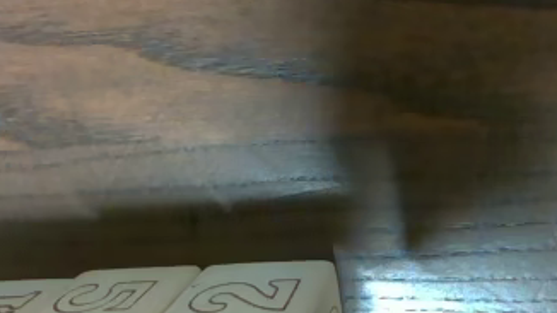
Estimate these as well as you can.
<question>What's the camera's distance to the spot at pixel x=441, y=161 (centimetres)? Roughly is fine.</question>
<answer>Estimated at 10 centimetres.</answer>
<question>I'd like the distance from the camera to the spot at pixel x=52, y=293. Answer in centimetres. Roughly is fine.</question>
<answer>Approximately 12 centimetres.</answer>
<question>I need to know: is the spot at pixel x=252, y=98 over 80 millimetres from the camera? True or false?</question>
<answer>True</answer>
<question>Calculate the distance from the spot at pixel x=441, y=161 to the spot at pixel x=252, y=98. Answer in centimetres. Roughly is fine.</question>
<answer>It's about 4 centimetres.</answer>
